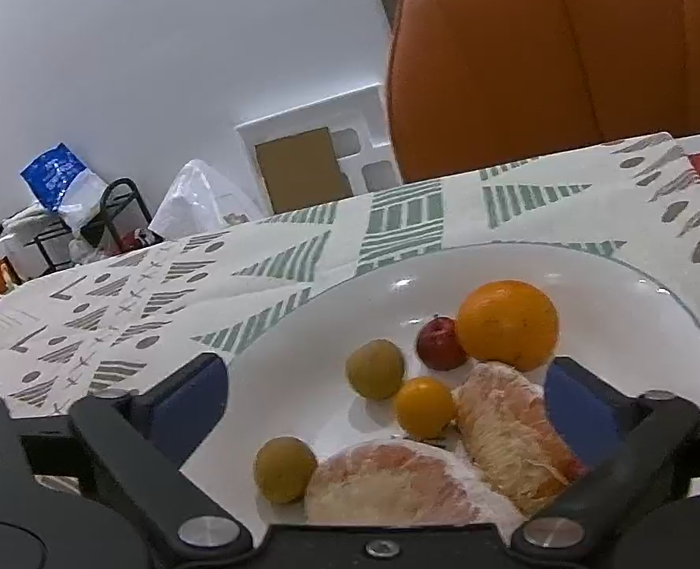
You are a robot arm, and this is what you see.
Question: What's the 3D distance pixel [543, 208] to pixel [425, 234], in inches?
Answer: About 3.1 in

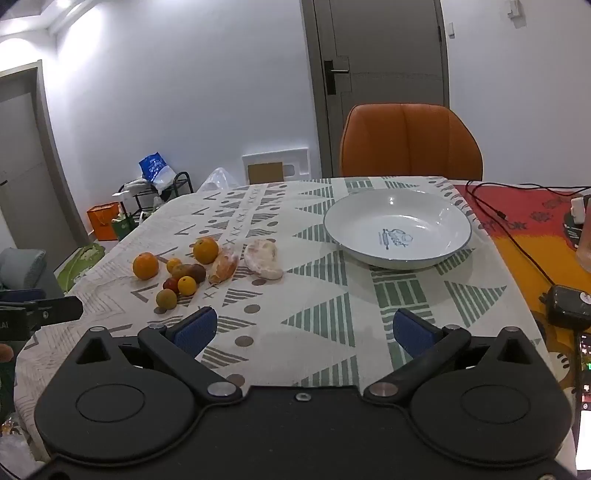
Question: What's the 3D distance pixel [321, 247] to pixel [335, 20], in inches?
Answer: About 65.3 in

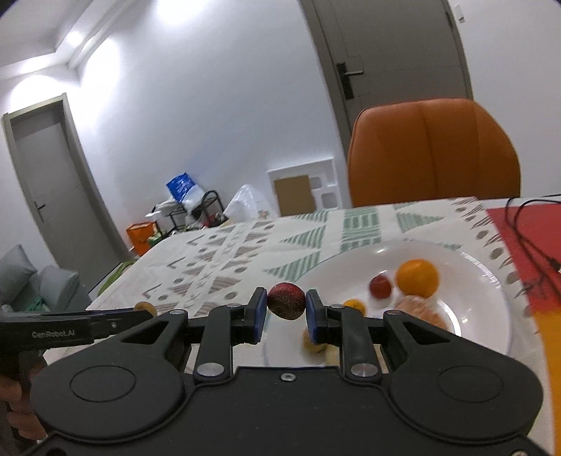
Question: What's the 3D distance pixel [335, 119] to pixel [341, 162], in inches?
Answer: About 11.1 in

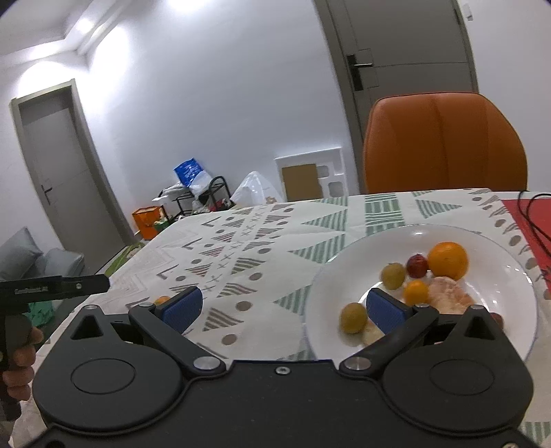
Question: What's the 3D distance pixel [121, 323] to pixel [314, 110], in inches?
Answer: About 64.8 in

